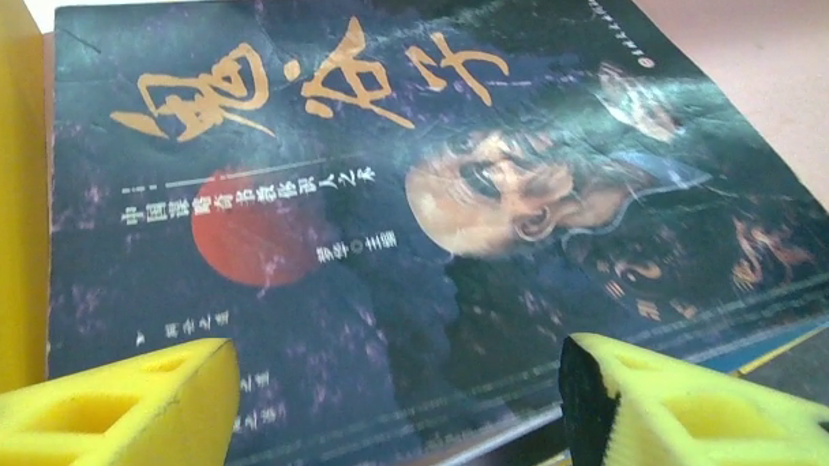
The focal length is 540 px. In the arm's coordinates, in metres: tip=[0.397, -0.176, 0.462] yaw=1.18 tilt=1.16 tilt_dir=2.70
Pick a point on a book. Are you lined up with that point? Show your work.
Book: at (390, 190)
Spot straight below the gripper: (380, 412)
Offset right in the image ≈ 0.003 m
Offset up in the image ≈ 0.059 m
Image right, in the arm's axes = (cos(yaw), sin(yaw)) = (cos(1.18), sin(1.18)) = (0.381, 0.925)
Image up, in the arm's axes = (-sin(yaw), cos(yaw)) = (-0.925, 0.381)
Move = offset right * image right + offset up * image up = 0.003 * (0.381, 0.925) + 0.059 * (-0.925, 0.381) = (-0.053, 0.025) m
Target = tip + move = (0.397, -0.176) + (-0.053, 0.025) = (0.344, -0.151) m
Distance to move = sqrt((-0.053)^2 + 0.025^2) = 0.059 m
Lined up (within 0.02 m)? 0.059 >= 0.02, so no
